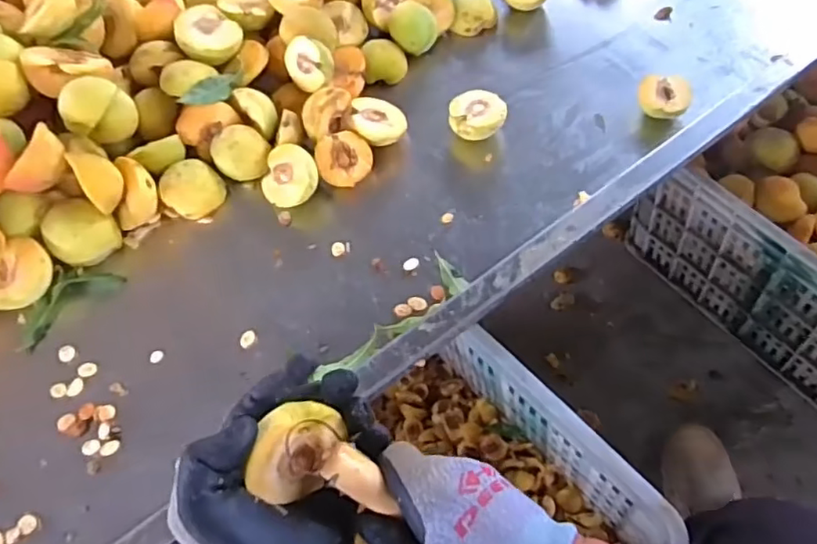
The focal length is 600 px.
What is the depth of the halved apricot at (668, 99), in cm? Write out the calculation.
Edge pixels: (637, 97), (692, 97)
Real span ≈ 6.2 cm
Apparent span = 692 − 637 = 55 px
Depth = focal length × real span ÷ apparent span = 600 × 6.2 ÷ 55 = 67.6 cm
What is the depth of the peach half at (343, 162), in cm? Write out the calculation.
Edge pixels: (314, 158), (373, 158)
Real span ≈ 6.3 cm
Apparent span = 373 − 314 = 59 px
Depth = focal length × real span ÷ apparent span = 600 × 6.3 ÷ 59 = 64.1 cm
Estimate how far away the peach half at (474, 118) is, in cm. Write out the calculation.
Edge pixels: (448, 115), (507, 115)
Real span ≈ 6.5 cm
Apparent span = 507 − 448 = 59 px
Depth = focal length × real span ÷ apparent span = 600 × 6.5 ÷ 59 = 66.1 cm
